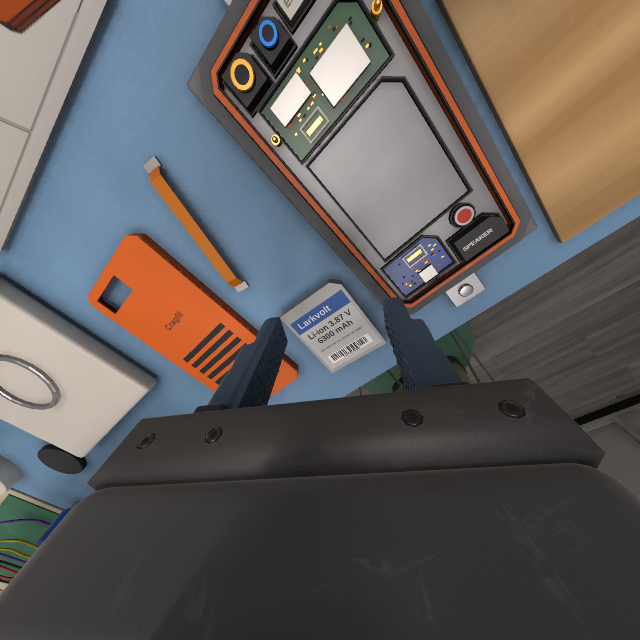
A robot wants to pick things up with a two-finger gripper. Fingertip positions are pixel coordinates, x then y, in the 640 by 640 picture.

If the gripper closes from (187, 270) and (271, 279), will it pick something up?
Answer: No

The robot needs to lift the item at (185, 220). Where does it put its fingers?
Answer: [[184, 243], [217, 220]]

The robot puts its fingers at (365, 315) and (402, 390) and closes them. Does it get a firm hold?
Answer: No

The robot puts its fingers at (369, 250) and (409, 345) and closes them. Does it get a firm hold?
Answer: No

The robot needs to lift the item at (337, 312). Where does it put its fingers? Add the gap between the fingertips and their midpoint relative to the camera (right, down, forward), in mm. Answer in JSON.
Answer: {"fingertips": [[301, 288], [362, 361]], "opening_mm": 86, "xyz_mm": [12, 6, 202]}

